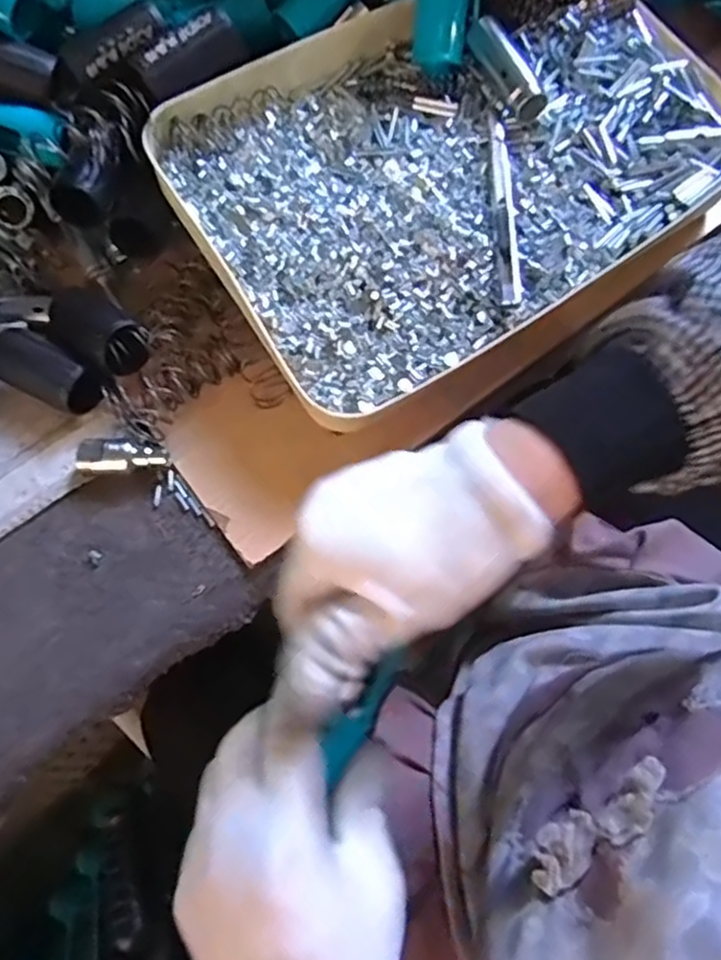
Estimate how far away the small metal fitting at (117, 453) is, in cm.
40.2
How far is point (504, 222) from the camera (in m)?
0.392
